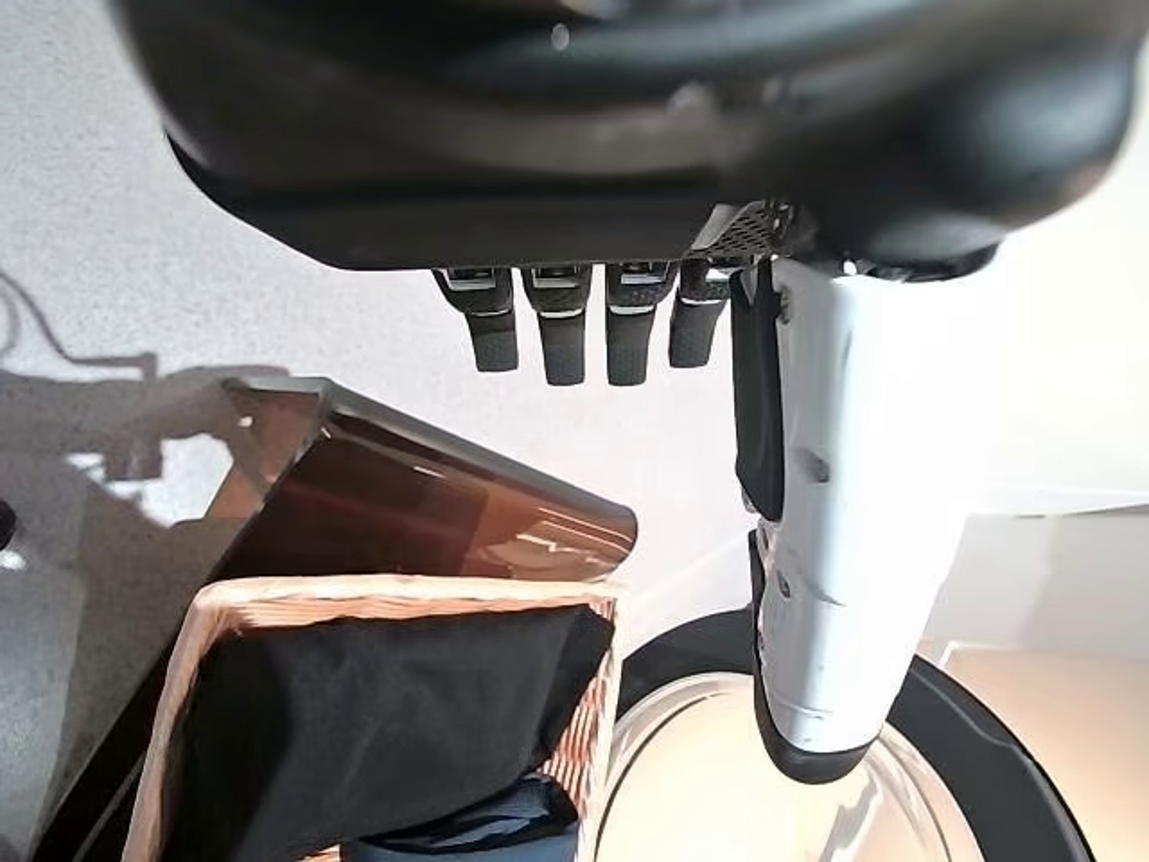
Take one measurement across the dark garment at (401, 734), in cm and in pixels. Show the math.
Actual size ≈ 20.6 cm
Edges: (173, 749), (564, 725)
Size in the image = √((564 - 173)² + (749 - 725)²) = 392 px
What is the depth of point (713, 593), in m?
1.146
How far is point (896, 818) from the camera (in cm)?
33.8
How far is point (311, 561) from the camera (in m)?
0.340
